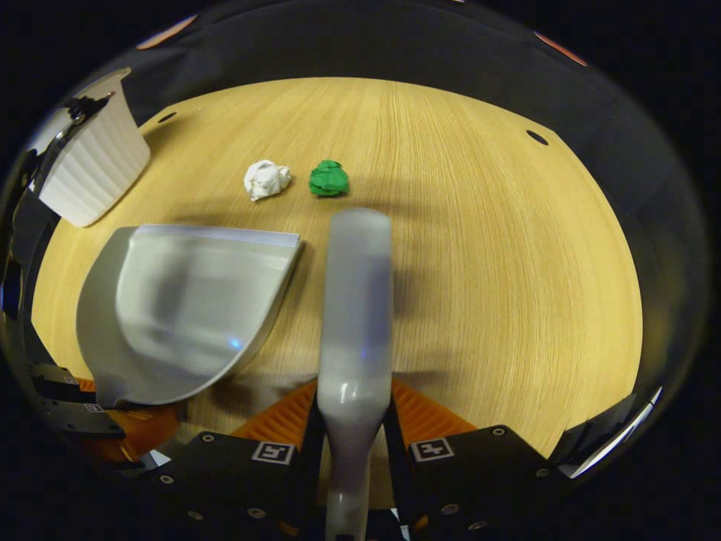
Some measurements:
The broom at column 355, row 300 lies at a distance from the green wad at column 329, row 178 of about 122 millimeters.
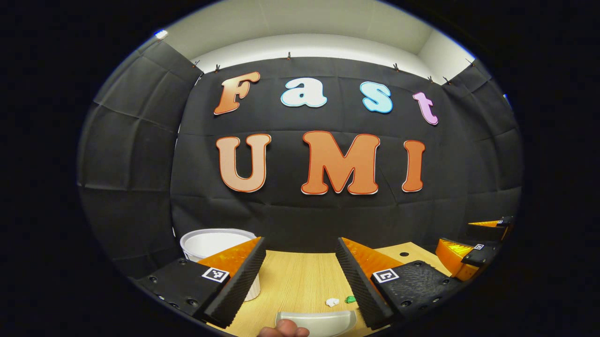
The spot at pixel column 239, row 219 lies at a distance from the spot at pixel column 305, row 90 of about 774 millimeters.
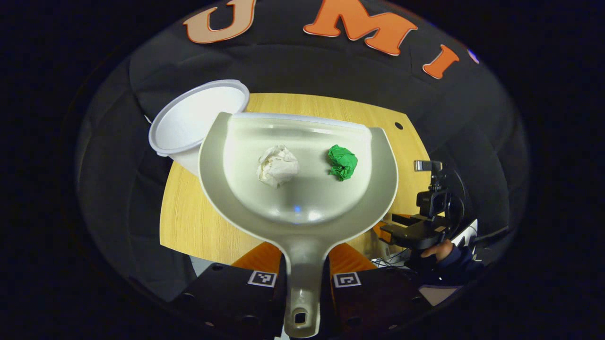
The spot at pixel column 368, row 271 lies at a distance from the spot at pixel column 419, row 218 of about 268 millimeters.
